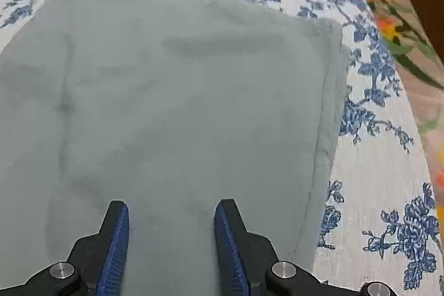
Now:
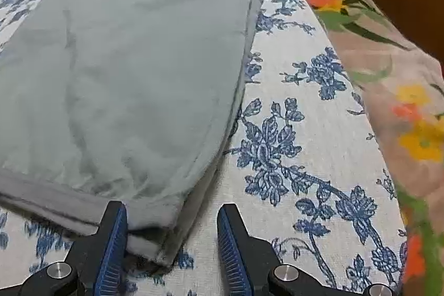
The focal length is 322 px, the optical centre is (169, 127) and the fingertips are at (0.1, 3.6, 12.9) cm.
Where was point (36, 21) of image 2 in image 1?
[30, 42]
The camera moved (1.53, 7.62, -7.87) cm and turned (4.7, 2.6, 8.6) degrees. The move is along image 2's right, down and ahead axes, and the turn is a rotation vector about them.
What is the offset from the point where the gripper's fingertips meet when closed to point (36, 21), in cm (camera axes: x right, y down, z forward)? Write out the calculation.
Same point in image 1: (30, 42)
Lens distortion: too large to triangulate
Depth by eye ≈ 27.6 cm
Right of the camera ≈ -12.7 cm
Down from the camera ≈ -10.1 cm
Offset = (right, down, depth) - fingertips = (-12.7, -10.1, 27.6) - (0.1, 3.6, 12.9) = (-12.8, -13.7, 14.7) cm
Between the fingers? no
